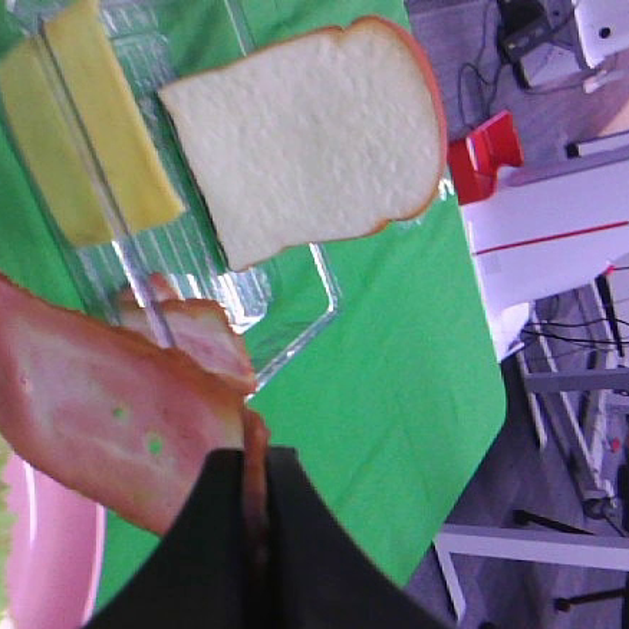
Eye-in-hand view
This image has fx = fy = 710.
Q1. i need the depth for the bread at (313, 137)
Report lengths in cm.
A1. 34

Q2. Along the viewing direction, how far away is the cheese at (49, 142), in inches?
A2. 12

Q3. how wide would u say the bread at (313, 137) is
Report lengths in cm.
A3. 13

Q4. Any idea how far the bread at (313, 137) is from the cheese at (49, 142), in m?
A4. 0.13

